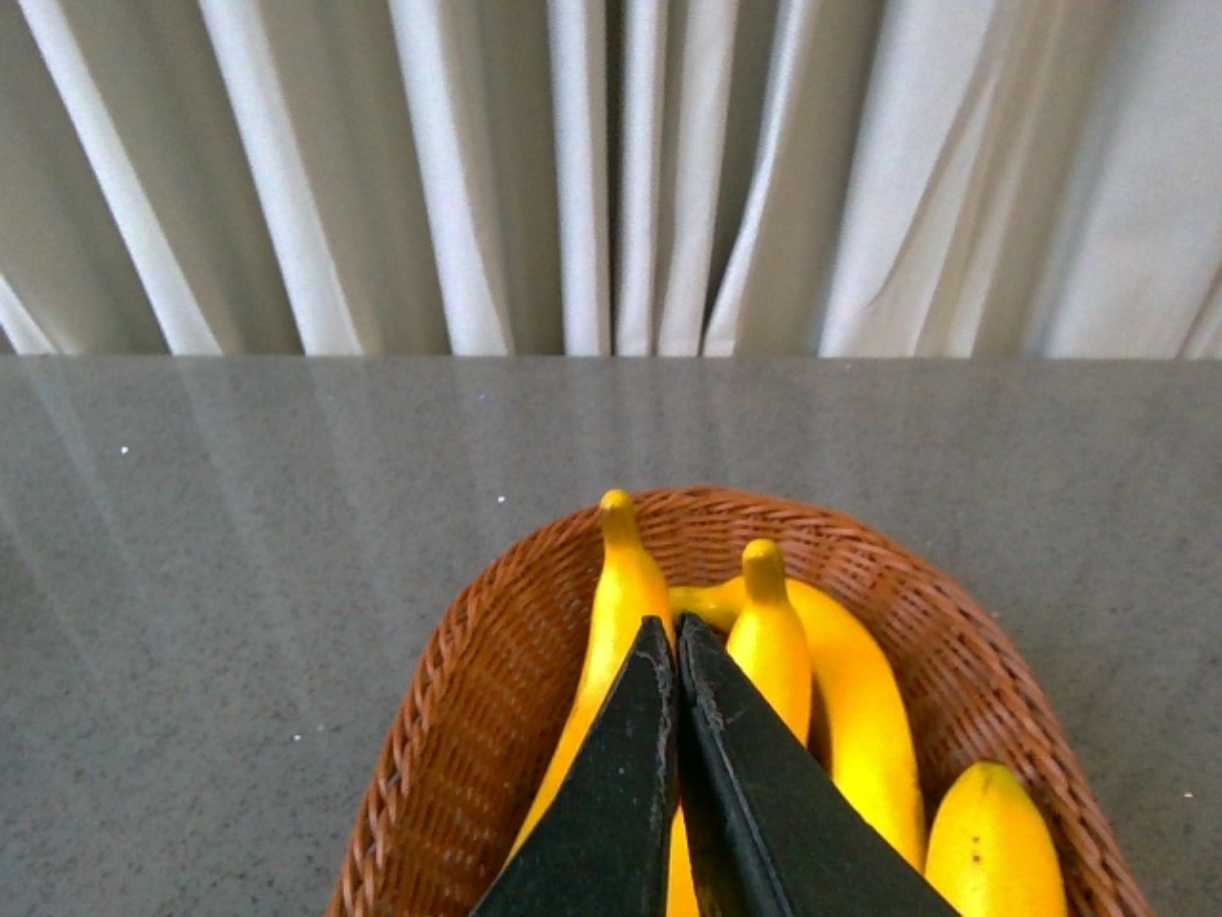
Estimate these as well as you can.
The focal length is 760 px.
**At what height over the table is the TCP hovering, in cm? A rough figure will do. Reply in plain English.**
To bring its tips level with the table, the hand must descend 23 centimeters.

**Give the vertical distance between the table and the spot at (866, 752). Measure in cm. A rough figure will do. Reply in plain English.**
Measured up from the table, the spot at (866, 752) is at 5 centimeters.

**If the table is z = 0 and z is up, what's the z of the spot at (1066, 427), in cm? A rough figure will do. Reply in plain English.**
Relative to the table, the height of the spot at (1066, 427) is 0 centimeters.

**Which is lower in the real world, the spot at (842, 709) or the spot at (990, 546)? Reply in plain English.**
The one that's lower is the spot at (990, 546).

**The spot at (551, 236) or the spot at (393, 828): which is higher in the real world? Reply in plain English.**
The one that's higher is the spot at (551, 236).

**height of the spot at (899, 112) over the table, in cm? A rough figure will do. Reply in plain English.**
Relative to the table, the height of the spot at (899, 112) is 21 centimeters.

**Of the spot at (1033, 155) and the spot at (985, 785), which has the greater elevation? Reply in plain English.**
The one that's higher is the spot at (1033, 155).

